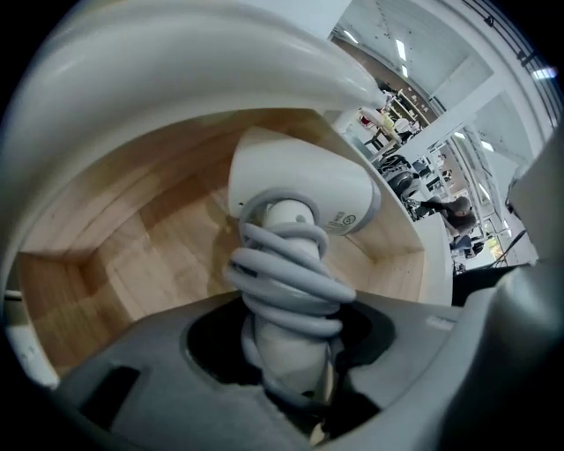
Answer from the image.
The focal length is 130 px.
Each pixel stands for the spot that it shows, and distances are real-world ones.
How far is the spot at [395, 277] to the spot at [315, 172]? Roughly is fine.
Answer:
Around 17 centimeters, point to point.
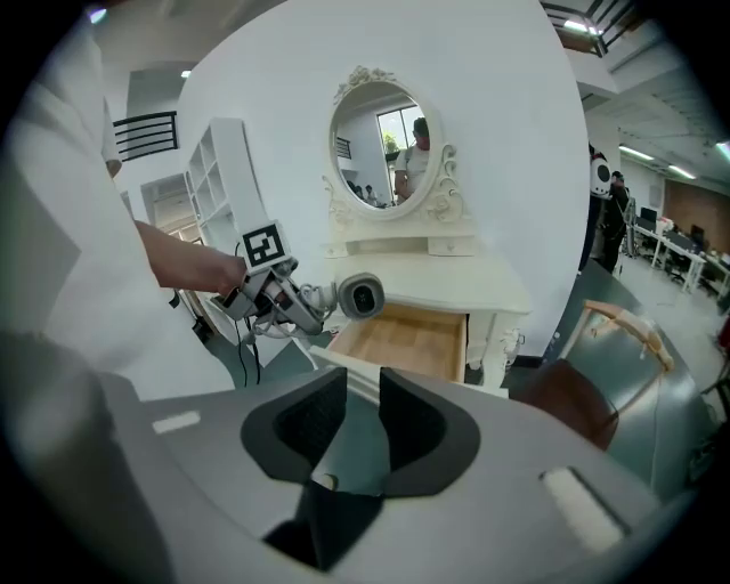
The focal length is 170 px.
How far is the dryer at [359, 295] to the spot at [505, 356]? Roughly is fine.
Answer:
Around 49 centimeters, point to point.
